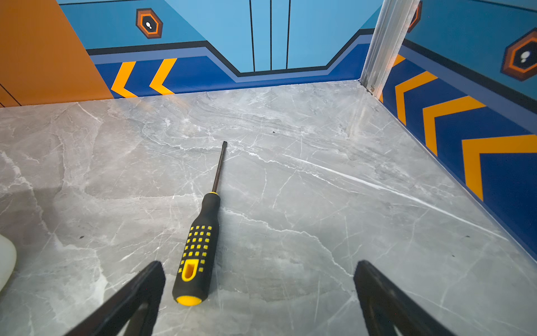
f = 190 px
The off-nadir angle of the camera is 43 deg.
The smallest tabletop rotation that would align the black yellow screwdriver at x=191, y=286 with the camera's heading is 1 deg.
